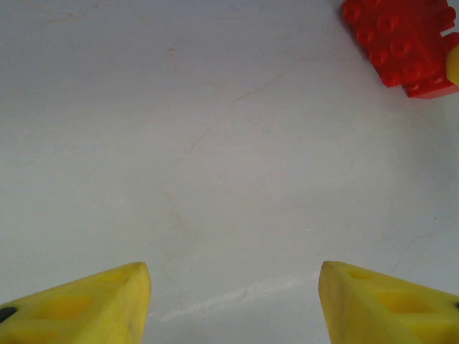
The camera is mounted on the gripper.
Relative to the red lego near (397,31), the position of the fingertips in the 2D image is lower.
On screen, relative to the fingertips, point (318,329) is lower.
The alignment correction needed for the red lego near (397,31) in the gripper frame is 0.097 metres right and 0.075 metres up.
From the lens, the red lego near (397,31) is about 0.165 metres away.
